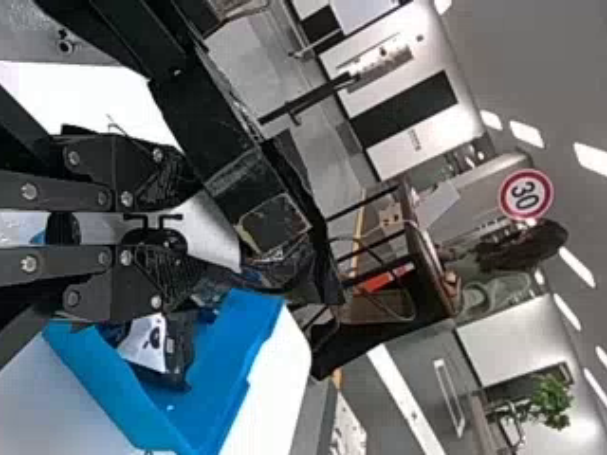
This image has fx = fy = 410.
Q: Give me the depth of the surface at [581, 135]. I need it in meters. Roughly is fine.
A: 3.8 m
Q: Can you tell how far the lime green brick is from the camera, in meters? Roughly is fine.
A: not visible
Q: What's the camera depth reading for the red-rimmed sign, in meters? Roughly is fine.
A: 3.3 m
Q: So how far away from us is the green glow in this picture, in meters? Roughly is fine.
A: not in view
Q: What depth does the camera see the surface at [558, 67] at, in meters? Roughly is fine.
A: 3.7 m
